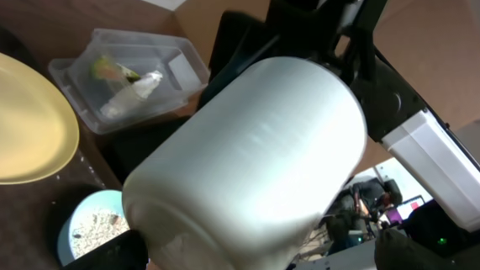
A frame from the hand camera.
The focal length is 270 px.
Straight-line distance, gripper fingertips to the yellow plate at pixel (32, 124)? No need to be exact. Reply in plain English.
Answer:
The yellow plate lies roughly 41 cm from the fingertips.
Check the distance from my fingertips to the light blue bowl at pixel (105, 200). No need to be exact. Reply in plain English.
Answer:
The gap between the jaw tips and the light blue bowl is about 36 cm.
